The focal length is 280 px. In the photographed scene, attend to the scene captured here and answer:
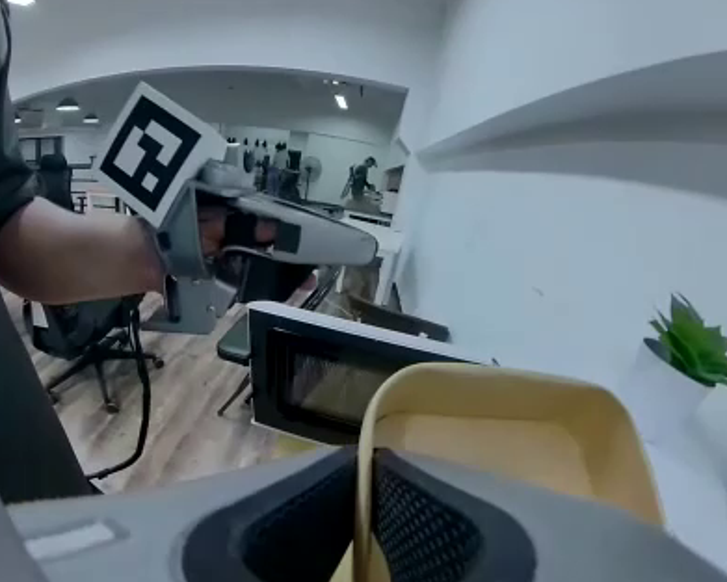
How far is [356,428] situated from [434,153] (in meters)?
2.269

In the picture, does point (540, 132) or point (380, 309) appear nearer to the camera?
point (540, 132)

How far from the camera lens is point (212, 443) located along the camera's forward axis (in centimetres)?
114.7

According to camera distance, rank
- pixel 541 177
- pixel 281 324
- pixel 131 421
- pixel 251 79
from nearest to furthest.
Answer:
1. pixel 281 324
2. pixel 541 177
3. pixel 131 421
4. pixel 251 79

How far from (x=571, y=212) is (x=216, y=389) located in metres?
1.805

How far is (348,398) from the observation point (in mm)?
424

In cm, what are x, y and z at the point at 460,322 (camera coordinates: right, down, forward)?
(45.1, 14.5, 126.4)

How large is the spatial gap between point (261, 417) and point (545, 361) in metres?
0.696

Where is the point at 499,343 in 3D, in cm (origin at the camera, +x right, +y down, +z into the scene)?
(47.1, 17.7, 90.4)

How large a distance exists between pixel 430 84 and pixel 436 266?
1.953 metres

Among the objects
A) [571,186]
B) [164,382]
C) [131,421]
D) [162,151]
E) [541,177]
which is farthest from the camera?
[164,382]

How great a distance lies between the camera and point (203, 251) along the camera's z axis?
0.176 metres

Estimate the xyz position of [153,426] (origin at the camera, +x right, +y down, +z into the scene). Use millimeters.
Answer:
(-1051, 652, 1123)

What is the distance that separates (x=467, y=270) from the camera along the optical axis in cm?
130.4

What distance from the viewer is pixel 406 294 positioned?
8.235ft

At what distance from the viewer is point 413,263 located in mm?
2443

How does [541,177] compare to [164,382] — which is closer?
[541,177]

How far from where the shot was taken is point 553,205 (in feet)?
2.418

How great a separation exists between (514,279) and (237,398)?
1.478 meters

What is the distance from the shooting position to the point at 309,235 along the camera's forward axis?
177 mm

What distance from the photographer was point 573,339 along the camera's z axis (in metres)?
0.570

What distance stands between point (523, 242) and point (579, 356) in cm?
46.2

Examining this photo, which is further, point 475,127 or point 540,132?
point 475,127
